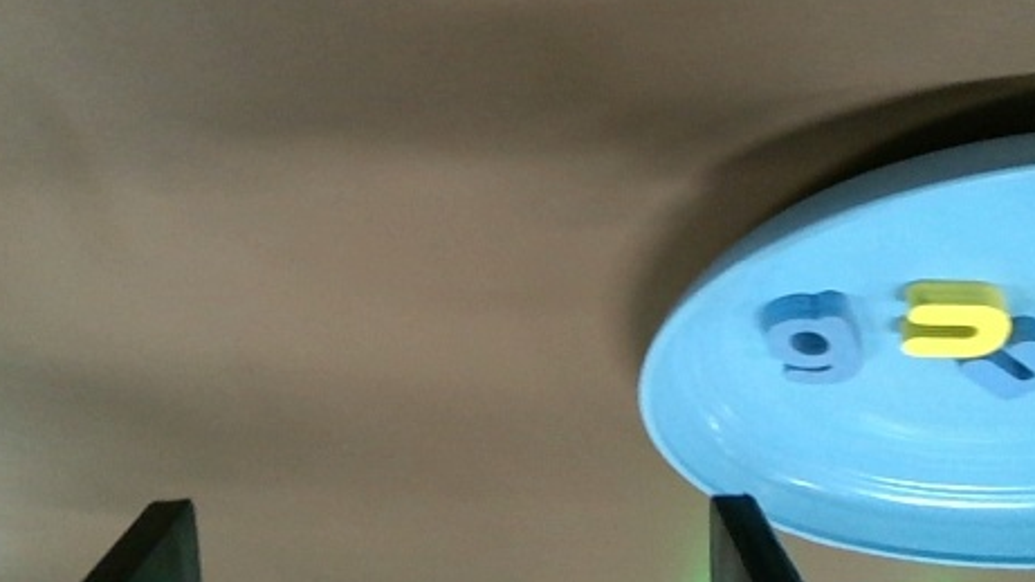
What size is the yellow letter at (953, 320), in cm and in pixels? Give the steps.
Actual size ≈ 2.5 cm
Opposite edges: (903, 320), (1009, 320)
Size in pixels = 1009 - 903 = 106 px
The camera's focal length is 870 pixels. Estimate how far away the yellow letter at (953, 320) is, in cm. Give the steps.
Depth = focal length * actual size / size in pixels = 870 * 2.5 / 106 = 20.5 cm
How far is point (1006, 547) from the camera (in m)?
0.282
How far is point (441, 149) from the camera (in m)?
0.216
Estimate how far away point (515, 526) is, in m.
0.396
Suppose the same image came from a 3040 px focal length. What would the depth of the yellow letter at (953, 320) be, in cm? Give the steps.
Depth = focal length * actual size / size in pixels = 3040 * 2.5 / 106 = 71.7 cm
